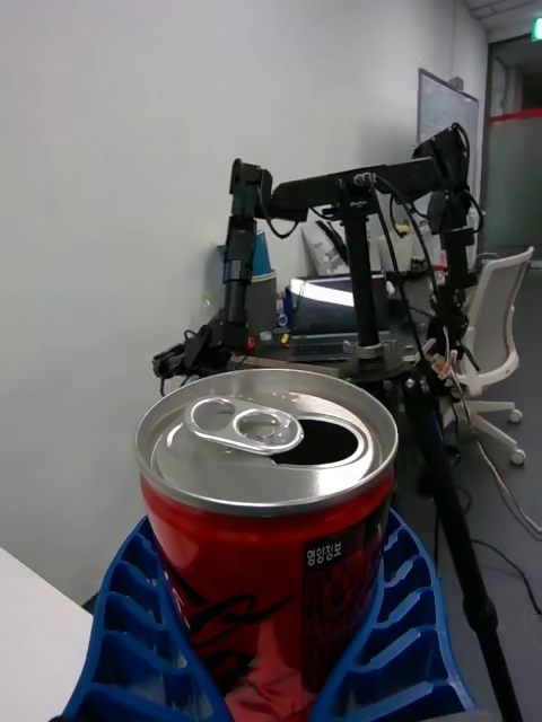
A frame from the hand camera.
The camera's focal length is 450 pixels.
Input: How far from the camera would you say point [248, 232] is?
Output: 60.7cm.
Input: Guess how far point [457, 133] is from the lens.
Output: 60.4cm.
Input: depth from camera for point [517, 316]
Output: 399.2cm.
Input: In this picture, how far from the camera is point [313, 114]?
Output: 223.1cm.
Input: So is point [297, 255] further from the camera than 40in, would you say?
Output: Yes.
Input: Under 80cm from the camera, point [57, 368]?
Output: No.
